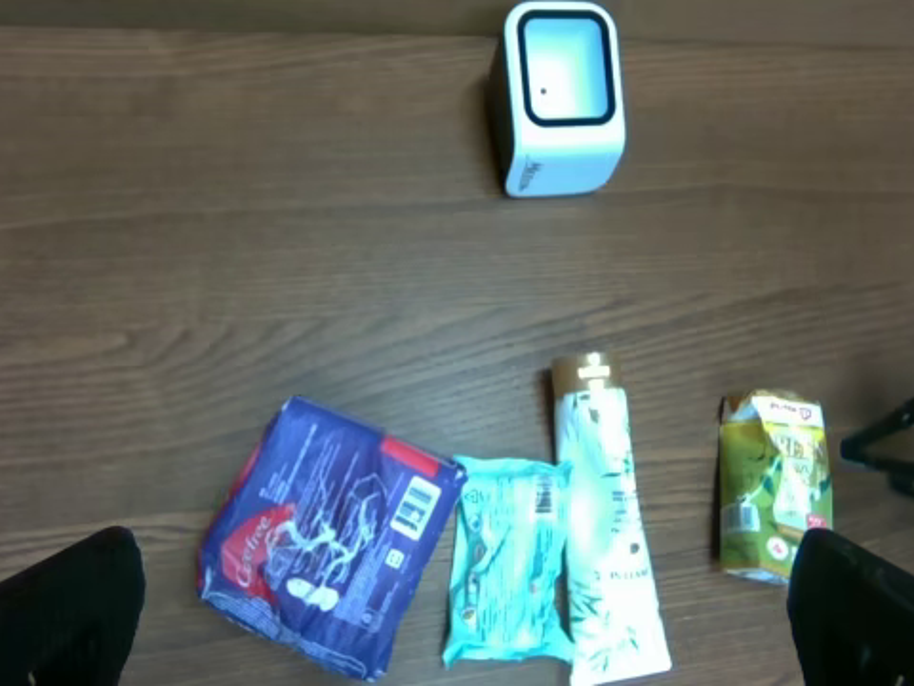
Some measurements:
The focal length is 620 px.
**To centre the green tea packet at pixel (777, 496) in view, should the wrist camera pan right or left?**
right

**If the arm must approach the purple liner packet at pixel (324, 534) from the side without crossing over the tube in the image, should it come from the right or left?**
left

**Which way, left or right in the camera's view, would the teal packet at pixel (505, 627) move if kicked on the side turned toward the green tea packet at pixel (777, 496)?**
left

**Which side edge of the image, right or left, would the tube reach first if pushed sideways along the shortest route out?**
right

